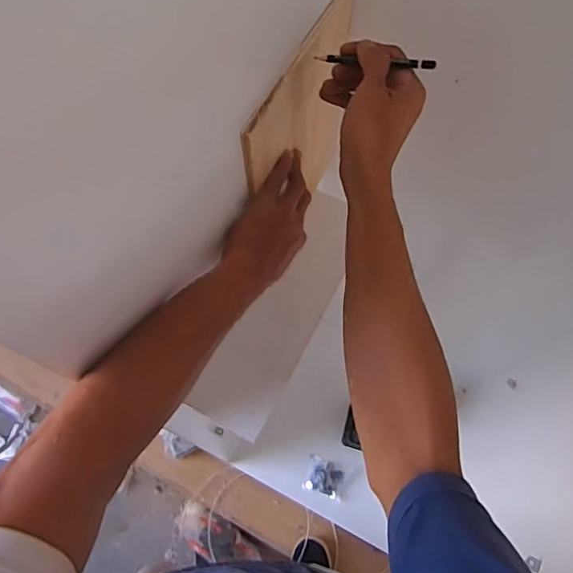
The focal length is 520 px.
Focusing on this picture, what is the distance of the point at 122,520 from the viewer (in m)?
1.377

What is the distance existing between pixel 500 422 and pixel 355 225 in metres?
0.654

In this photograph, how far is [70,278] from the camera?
20.00 inches

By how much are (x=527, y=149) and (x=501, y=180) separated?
70mm

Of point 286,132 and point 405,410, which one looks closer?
point 405,410

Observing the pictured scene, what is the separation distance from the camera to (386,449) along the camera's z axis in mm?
421

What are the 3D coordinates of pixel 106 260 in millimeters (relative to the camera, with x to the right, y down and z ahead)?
(-178, -26, 515)

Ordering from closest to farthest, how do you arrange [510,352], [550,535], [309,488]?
[550,535]
[510,352]
[309,488]

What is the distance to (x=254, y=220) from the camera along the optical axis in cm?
51.3

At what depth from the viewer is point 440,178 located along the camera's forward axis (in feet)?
3.196

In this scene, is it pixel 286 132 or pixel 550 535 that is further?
pixel 550 535

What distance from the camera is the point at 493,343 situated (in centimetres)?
96.3

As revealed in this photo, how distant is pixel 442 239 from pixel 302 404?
55.0 cm

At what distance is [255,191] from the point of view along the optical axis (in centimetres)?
53.4

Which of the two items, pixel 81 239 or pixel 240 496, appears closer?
pixel 81 239

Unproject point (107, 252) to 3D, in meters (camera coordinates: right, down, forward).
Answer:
(-0.177, -0.034, 0.514)

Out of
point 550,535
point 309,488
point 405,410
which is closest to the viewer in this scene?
point 405,410

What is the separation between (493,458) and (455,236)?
0.412 meters

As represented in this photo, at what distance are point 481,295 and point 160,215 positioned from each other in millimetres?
673

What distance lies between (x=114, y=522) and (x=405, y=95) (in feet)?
4.390

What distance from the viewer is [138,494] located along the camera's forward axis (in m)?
1.392

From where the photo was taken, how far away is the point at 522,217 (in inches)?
34.16

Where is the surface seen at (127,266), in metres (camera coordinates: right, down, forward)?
(-0.159, -0.021, 0.519)
